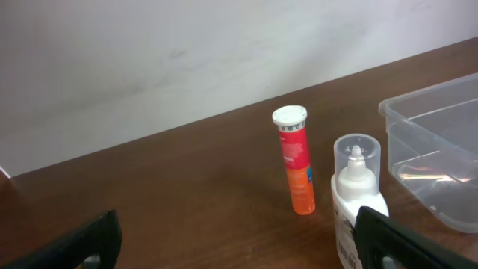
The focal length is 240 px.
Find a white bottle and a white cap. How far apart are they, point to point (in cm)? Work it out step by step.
White bottle: pixel (355, 193), depth: about 18.1 cm
White cap: pixel (289, 115), depth: about 24.1 cm
Difference in the image plane: about 7.4 cm
Depth difference = 24.1 - 18.1 = 6.0 cm
Total distance = sqrt(difference in the image plane^2 + depth difference^2) = sqrt(7.4^2 + 6.0^2) = 9.5 cm
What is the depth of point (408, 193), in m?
0.287
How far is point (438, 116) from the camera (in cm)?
28.2
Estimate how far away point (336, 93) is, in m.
0.568
